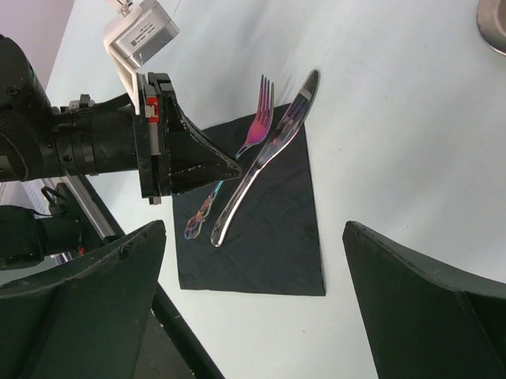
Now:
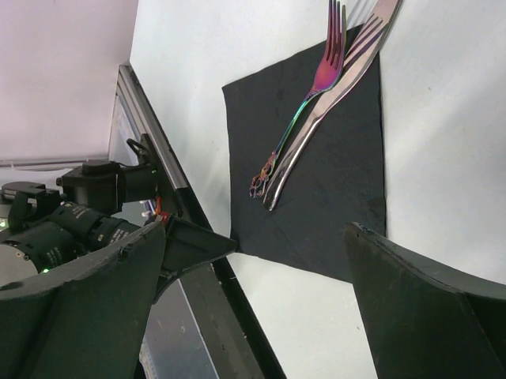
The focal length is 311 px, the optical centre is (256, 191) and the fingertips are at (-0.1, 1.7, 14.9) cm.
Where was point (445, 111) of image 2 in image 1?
[351, 164]
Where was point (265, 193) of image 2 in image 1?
[204, 232]
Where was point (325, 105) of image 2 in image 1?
[265, 157]
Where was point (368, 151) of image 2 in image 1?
[301, 191]
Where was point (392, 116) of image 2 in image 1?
[316, 166]
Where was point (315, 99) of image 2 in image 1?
[252, 151]
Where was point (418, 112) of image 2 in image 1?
[334, 164]
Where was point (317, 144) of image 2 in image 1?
[260, 188]
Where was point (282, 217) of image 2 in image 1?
[232, 250]
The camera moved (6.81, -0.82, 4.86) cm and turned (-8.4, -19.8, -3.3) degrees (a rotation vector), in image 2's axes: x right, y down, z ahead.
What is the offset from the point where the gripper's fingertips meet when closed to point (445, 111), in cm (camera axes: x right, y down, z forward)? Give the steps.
Same point in image 1: (351, 164)
Lens distortion: small
Corrected for the turn = (351, 164) rotated by (8.4, 19.8, 3.3) degrees = (497, 117)
Disparity in x = 497 - 445 = 52 px
Pixels from centre = 497 - 256 = 241 px
Depth = (focal length * move right - pixels from centre * move ahead) / disparity = (311 * 6.81 - 241 * 4.86) / 52 = (2117.91 - 1171.26) / 52 = 946.65 / 52 = 18.2 cm
Right of the camera ≈ 11.2 cm
Down from the camera ≈ -4.8 cm
From the fingertips = (right, down, depth) - fingertips = (11.2, -4.8, 18.2) - (-0.1, 1.7, 14.9) = (11.3, -6.5, 3.3) cm
Between the fingers? no
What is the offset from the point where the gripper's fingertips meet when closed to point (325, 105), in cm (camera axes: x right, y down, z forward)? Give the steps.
Same point in image 1: (265, 157)
Lens distortion: small
Corrected for the turn = (265, 157) rotated by (8.4, 19.8, 3.3) degrees = (384, 109)
Disparity in x = 384 - 325 = 59 px
Pixels from centre = 384 - 256 = 128 px
Depth = (focal length * move right - pixels from centre * move ahead) / disparity = (311 * 6.81 - 128 * 4.86) / 59 = (2117.91 - 622.08) / 59 = 1495.83 / 59 = 25.4 cm
Right of the camera = (x - centre x) * depth / focal length = (325 - 256) * 25.4 / 311 = 5.6 cm
Down from the camera = (y - centre y) * depth / focal length = (105 - 191) * 25.4 / 311 = -7.0 cm
From the fingertips = (right, down, depth) - fingertips = (5.6, -7.0, 25.4) - (-0.1, 1.7, 14.9) = (5.7, -8.7, 10.5) cm
Between the fingers? no
